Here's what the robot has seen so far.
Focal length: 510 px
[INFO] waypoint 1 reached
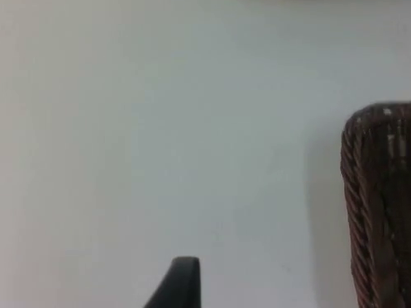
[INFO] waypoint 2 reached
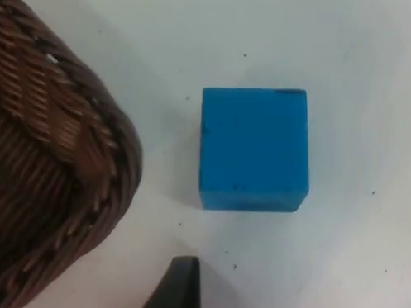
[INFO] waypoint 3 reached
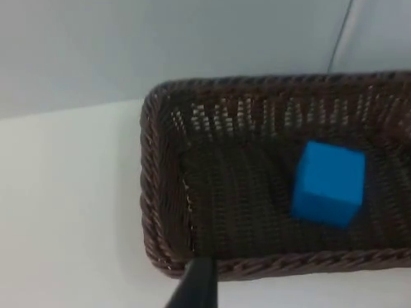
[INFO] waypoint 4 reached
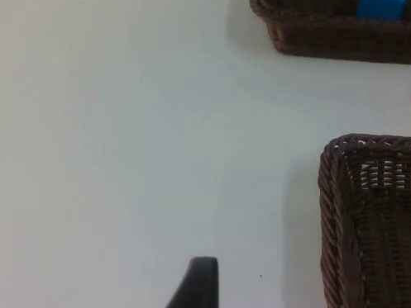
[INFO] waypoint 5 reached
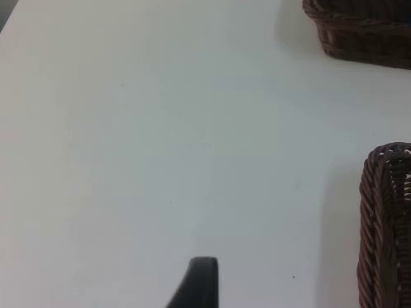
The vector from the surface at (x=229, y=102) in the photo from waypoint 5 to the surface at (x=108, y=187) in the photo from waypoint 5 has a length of 0.167 meters.
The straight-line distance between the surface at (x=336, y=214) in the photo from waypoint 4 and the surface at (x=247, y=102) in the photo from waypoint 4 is 0.207 meters.
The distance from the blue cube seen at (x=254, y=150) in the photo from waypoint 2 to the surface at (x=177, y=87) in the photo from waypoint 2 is 0.083 meters.
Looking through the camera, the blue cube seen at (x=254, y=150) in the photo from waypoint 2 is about 0.224 meters away.
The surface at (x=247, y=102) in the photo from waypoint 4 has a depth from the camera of 0.559 meters.
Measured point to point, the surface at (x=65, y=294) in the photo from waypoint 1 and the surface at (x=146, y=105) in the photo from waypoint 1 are 0.186 meters apart.
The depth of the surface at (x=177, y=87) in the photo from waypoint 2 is 0.288 meters.
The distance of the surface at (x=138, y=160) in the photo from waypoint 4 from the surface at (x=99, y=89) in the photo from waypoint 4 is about 0.117 meters.
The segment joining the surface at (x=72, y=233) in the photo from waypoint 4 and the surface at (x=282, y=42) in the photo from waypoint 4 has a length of 0.319 meters.
